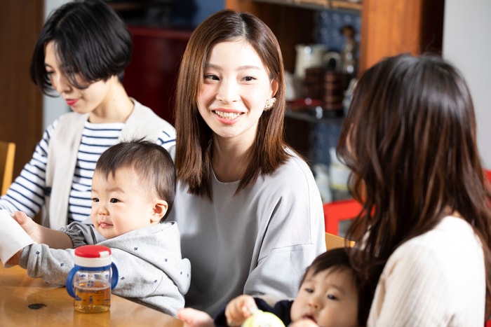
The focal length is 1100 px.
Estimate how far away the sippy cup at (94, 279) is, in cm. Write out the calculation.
Endpoints: (92, 245), (92, 313)
Real size ≈ 10.8 cm
Apparent size = 313 - 245 = 68 px
Distance = focal length * real size / apparent size = 1100 * 10.8 / 68 = 174.7 cm
